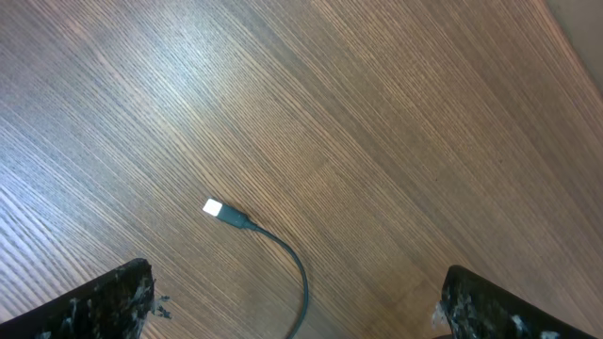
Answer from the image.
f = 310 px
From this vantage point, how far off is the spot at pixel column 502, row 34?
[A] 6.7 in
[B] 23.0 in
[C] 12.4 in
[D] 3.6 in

C

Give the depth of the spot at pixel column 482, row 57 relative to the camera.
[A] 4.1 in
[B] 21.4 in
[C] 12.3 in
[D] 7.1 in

C

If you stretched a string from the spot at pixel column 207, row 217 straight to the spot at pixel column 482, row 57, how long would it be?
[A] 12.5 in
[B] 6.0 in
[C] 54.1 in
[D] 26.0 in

A

